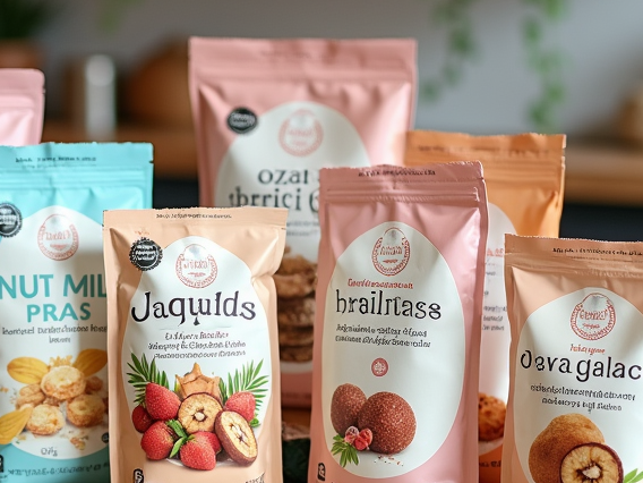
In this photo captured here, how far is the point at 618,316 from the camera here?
79cm

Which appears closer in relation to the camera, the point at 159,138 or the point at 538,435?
the point at 538,435

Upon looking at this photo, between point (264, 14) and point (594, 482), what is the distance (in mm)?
2518

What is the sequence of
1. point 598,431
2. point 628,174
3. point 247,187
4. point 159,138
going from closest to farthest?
point 598,431
point 247,187
point 628,174
point 159,138

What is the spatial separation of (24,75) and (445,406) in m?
0.37

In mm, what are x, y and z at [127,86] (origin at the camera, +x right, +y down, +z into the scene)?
(-475, -378, 3209)

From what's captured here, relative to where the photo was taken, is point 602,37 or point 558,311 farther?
point 602,37

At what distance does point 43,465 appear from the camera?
86cm

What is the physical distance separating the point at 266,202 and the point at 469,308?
23 cm

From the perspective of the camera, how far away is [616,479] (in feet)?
2.56

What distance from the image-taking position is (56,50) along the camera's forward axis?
137 inches

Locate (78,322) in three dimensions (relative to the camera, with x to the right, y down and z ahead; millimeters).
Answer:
(-159, 53, 860)

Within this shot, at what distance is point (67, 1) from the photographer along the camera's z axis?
345 cm

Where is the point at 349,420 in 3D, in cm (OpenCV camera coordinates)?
(2, 11, 84)

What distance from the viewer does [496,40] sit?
2.91 meters

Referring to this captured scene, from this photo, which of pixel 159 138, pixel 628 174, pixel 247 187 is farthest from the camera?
pixel 159 138

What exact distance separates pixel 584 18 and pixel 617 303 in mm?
2132

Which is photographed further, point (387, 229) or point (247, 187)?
point (247, 187)

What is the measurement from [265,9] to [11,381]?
2.42 meters

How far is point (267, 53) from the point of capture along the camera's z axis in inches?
39.6

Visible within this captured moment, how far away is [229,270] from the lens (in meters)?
0.84

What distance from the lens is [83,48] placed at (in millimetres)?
3430

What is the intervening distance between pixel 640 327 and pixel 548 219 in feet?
0.46
